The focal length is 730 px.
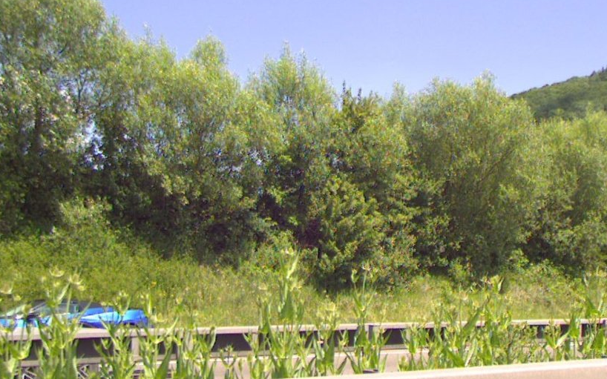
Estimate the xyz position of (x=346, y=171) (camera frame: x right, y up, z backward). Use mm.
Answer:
(1784, 697, -31183)

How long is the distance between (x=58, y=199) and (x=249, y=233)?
8789 mm

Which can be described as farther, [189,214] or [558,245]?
[558,245]

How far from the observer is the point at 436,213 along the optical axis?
110 feet

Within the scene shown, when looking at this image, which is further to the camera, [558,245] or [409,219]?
[558,245]

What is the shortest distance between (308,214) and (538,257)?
44.7 feet

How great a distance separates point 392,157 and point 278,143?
15.6ft

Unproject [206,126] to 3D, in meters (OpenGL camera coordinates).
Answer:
(-4.14, 2.54, -31.43)

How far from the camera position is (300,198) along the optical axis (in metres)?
32.5

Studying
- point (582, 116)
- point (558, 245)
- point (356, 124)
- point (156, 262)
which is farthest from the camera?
point (582, 116)

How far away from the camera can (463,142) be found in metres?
33.5

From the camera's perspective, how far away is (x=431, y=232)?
110ft

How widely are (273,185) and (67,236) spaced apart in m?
9.45

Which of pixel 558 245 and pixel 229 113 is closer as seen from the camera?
pixel 229 113

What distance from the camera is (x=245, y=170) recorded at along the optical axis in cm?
3255

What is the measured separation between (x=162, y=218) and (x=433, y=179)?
11.9 metres

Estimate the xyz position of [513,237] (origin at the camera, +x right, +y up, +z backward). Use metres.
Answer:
(11.45, -2.59, -40.44)

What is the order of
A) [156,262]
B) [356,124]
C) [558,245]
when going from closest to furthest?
[156,262] → [356,124] → [558,245]

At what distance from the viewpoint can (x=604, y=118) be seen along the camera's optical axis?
43009 mm

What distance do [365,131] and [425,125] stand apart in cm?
442

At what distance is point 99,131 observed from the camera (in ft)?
96.5

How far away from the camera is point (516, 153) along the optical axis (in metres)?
33.9

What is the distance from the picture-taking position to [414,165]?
34150mm
